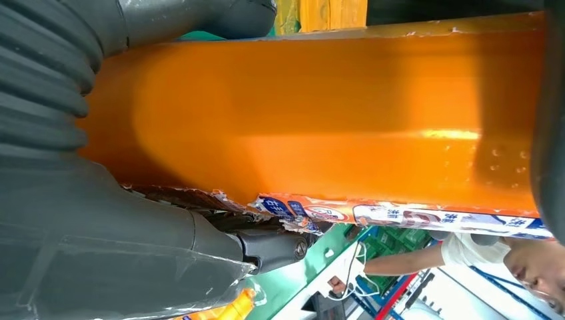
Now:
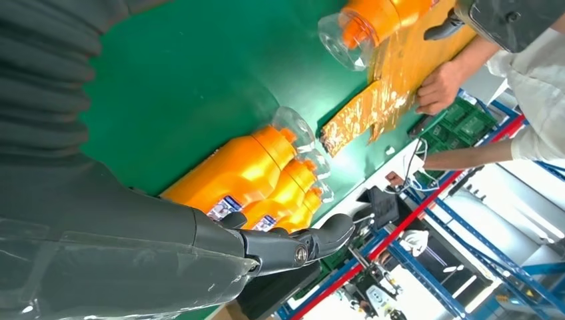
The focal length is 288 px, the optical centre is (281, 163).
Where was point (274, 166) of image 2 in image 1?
hidden
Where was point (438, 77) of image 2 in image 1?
hidden
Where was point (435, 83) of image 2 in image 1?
hidden
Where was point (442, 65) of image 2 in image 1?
hidden
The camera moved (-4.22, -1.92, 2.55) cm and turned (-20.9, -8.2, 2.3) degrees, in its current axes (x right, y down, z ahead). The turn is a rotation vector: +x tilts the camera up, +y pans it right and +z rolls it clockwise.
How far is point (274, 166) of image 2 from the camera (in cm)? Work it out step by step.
Same point in image 1: hidden, so can't triangulate
Estimated depth: about 32.3 cm
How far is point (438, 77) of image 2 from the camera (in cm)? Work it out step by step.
Same point in image 1: hidden, so can't triangulate
Estimated depth: about 56.5 cm
